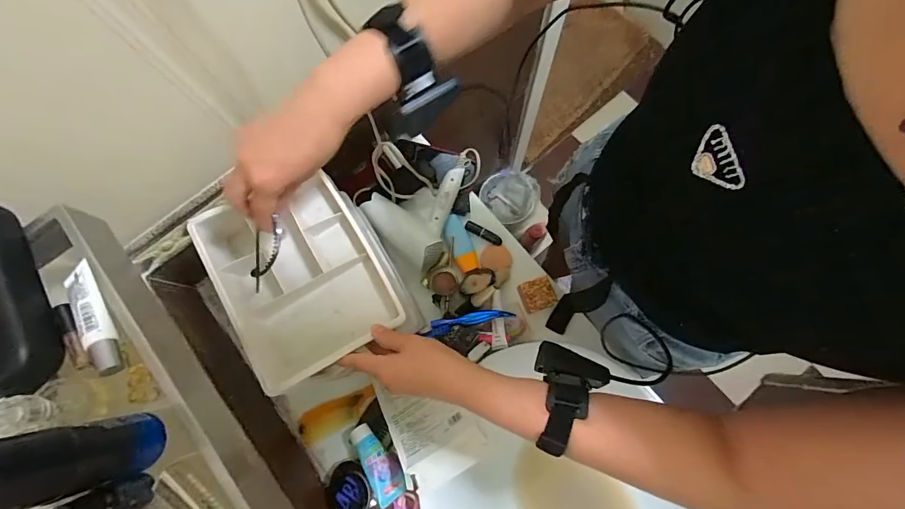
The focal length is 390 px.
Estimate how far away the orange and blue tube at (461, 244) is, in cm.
70.6
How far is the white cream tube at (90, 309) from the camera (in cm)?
30.6
